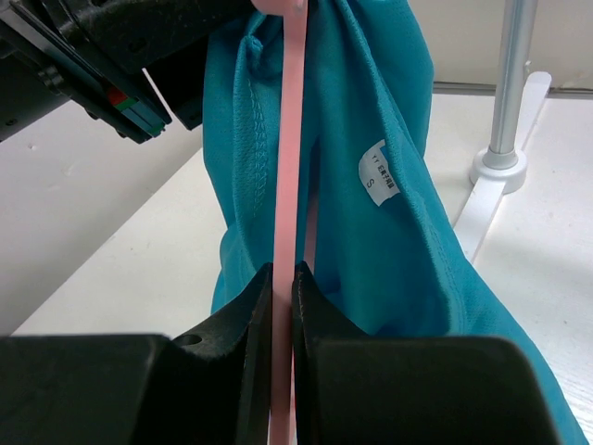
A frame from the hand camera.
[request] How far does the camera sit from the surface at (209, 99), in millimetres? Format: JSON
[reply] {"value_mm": 137}
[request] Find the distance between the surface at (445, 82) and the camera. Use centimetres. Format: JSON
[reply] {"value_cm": 60.0}
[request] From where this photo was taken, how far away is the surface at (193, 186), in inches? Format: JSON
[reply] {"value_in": 25.3}
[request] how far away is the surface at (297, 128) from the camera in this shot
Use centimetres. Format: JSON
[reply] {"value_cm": 12.0}
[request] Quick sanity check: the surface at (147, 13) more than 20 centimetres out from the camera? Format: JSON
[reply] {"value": false}
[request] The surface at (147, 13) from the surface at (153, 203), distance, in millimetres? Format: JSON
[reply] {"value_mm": 597}
